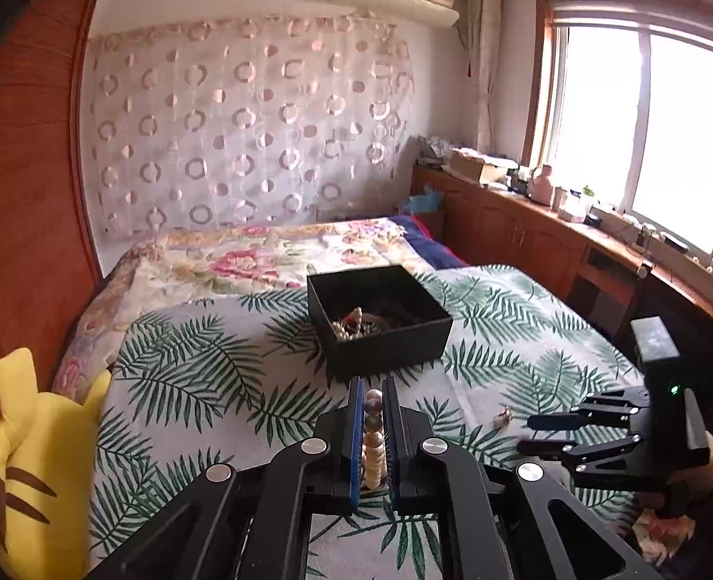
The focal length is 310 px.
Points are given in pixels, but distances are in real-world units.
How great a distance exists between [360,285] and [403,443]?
32.0cm

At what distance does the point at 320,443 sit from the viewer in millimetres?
76

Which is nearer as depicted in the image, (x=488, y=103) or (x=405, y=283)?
(x=405, y=283)

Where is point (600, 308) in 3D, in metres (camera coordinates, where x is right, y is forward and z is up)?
(1.399, 1.360, -0.084)

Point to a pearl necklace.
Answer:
(373, 445)

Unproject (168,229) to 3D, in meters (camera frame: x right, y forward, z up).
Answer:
(-1.310, 1.833, 0.440)

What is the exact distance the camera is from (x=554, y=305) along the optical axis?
1.492 ft

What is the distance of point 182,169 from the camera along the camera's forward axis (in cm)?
168.9

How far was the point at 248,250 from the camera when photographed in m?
1.256

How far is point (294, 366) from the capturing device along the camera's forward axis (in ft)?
1.049

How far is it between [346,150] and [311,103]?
43.0 cm

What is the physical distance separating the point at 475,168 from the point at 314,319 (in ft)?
5.777

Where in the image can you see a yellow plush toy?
(29, 470)

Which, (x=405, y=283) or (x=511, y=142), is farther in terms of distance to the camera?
(x=511, y=142)

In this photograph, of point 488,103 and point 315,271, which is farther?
point 488,103

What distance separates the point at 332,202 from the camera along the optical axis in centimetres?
222.2

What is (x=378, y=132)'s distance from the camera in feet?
6.708

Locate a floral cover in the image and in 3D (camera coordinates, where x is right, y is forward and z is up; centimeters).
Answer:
[234, 264], at (-47.8, 113.9, 10.3)

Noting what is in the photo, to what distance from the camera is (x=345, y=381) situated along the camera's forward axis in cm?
30.4

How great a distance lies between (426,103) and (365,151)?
0.652m
